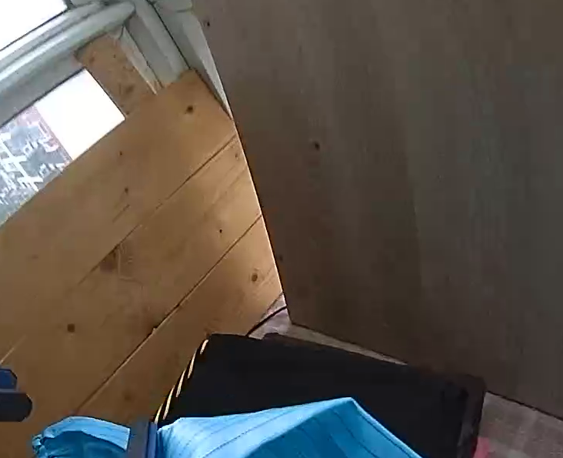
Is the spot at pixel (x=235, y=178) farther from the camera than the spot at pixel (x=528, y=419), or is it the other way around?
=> spot at pixel (x=235, y=178)
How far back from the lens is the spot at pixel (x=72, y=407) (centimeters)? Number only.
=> 38.8
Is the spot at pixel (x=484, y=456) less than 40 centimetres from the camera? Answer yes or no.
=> yes
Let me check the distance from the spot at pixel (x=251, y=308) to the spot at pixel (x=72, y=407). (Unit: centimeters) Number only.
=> 24.0
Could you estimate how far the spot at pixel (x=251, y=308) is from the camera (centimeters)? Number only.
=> 55.4
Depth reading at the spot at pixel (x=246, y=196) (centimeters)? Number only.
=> 54.8
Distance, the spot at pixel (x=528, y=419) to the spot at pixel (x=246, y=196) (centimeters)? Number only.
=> 37.7
